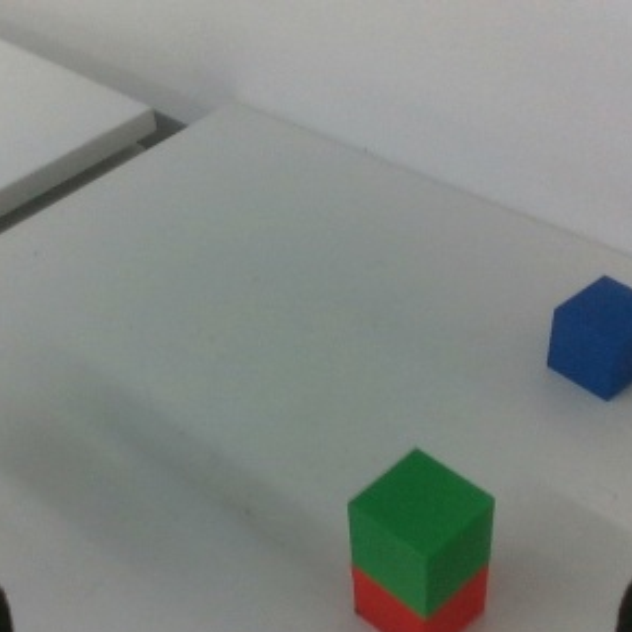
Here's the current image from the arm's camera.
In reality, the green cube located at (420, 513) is 71 mm wide.
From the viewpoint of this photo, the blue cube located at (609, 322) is 609 mm away.
